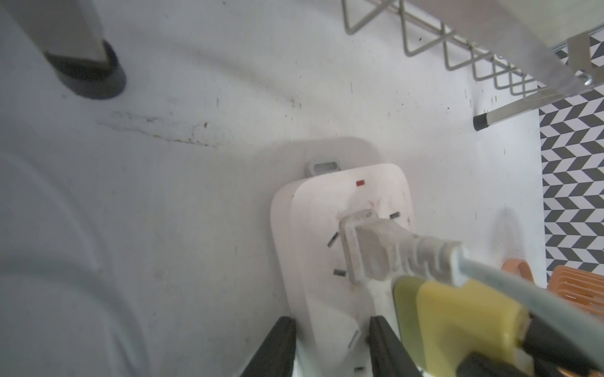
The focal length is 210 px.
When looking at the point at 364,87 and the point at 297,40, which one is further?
the point at 364,87

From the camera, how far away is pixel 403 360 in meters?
0.065

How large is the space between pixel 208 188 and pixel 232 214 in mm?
15

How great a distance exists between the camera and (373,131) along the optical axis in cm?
15.4

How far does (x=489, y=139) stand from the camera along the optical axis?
284mm

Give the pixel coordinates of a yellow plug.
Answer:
[457, 317]

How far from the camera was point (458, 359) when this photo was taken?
91mm

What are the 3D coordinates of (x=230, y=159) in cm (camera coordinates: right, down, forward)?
(-3.8, -1.5, 9.9)

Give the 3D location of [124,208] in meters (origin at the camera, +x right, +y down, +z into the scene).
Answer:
(-0.070, 0.005, 0.078)

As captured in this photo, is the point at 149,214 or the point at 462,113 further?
the point at 462,113

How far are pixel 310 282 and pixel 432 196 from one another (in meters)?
0.156

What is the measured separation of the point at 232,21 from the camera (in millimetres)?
102

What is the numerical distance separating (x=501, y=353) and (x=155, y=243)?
13.6 centimetres

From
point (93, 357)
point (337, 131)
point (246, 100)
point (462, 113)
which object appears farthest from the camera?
point (462, 113)

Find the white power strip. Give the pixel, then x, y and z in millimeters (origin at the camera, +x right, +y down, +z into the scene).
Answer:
(314,248), at (1, 23, 96)

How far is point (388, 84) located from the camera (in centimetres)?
16.5

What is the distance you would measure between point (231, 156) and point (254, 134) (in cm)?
1.6

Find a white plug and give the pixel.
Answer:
(369, 248)

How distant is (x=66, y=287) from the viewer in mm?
70

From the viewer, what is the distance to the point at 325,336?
0.091 meters
